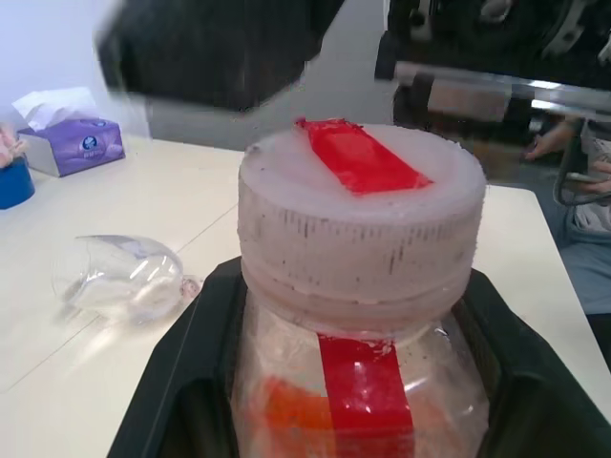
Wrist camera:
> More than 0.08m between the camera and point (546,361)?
no
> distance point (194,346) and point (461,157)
Between point (194,346) and point (461,157), the distance is 0.060m.
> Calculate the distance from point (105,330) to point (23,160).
The real-world distance between point (105,330) and point (23,160) is approximately 0.355m.
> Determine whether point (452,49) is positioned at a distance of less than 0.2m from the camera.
yes
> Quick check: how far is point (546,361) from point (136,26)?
The 3D distance between point (546,361) and point (136,26) comes to 0.081m.
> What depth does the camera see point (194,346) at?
The depth of point (194,346) is 0.061m.
